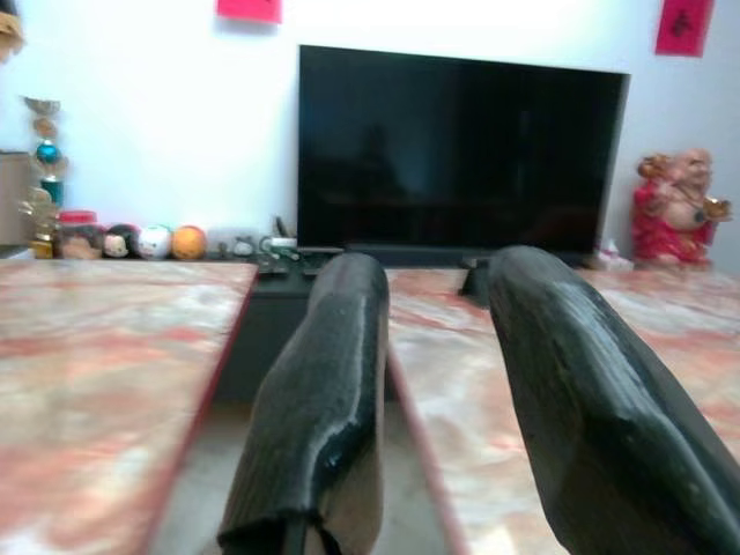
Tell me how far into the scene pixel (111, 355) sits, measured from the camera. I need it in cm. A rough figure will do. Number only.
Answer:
54
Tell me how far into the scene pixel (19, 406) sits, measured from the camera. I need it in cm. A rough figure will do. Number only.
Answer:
43
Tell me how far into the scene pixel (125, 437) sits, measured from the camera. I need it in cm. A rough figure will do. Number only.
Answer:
39
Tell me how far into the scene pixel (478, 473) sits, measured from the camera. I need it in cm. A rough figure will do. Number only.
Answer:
37
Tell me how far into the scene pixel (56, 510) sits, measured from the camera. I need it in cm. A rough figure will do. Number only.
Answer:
31
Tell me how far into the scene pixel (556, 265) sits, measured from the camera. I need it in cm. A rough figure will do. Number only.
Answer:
8
